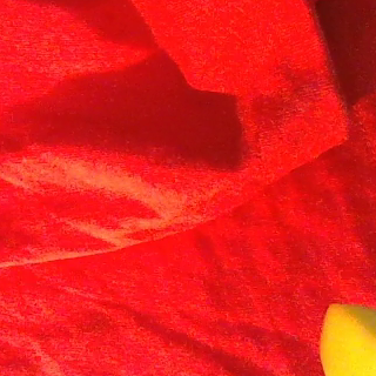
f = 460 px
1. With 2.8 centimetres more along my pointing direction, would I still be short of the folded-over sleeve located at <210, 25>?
yes
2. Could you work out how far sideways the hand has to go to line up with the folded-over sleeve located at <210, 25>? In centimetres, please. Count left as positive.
-1.6
